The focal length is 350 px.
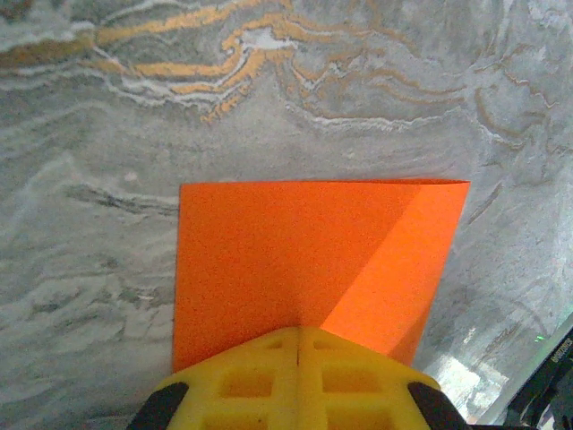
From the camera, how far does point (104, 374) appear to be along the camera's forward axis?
0.209 ft

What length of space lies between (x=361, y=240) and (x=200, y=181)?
0.159 feet

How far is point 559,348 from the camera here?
366 millimetres

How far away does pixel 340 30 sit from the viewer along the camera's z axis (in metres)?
0.070

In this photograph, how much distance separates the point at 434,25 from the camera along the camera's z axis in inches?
3.37

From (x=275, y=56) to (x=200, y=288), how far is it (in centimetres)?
4.6

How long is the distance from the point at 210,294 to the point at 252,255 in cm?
1.1

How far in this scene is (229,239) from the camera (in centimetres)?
7.0

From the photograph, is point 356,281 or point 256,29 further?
point 356,281

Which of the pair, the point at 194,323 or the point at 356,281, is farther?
the point at 356,281

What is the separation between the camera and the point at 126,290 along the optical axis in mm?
61

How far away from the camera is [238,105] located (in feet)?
0.203

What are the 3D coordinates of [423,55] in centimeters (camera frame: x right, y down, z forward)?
(3.3, -4.0, 8.7)

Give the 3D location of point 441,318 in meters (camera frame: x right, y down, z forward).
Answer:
(0.065, 0.044, 0.150)

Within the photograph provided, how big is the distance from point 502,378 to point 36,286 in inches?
12.12

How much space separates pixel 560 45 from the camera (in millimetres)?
131

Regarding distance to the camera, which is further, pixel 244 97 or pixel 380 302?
pixel 380 302
